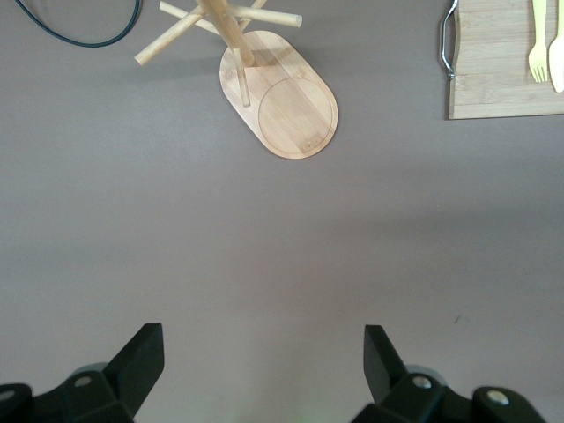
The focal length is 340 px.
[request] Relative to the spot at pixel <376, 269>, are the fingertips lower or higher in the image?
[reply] lower
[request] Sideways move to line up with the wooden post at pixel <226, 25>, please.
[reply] 5.1 cm left
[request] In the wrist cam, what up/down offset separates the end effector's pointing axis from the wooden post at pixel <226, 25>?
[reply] 24.2 cm up
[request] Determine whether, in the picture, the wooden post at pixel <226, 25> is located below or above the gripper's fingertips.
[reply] above
